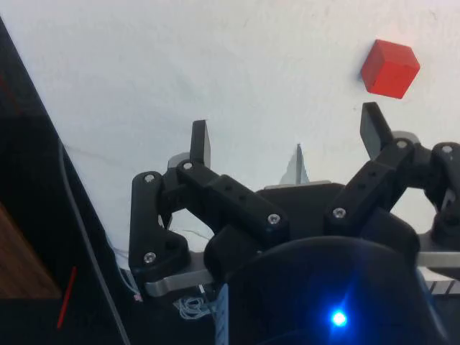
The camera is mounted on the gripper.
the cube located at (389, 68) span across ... 7.0 cm
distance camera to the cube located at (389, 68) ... 53.9 cm
